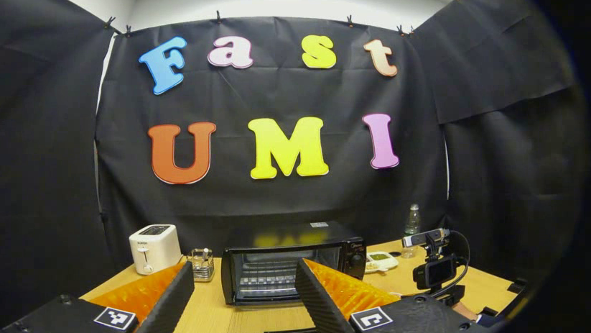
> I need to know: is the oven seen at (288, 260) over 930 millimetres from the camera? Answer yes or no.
No
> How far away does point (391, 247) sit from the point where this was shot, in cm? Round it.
The camera is 77 centimetres from point (391, 247).
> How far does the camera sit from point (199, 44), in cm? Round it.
It's roughly 89 centimetres from the lens.
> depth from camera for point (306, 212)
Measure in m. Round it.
Estimated at 0.90 metres.
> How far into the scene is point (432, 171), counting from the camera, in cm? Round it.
Looks like 100 centimetres.
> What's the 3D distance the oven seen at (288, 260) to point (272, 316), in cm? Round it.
I'd say 24 centimetres.
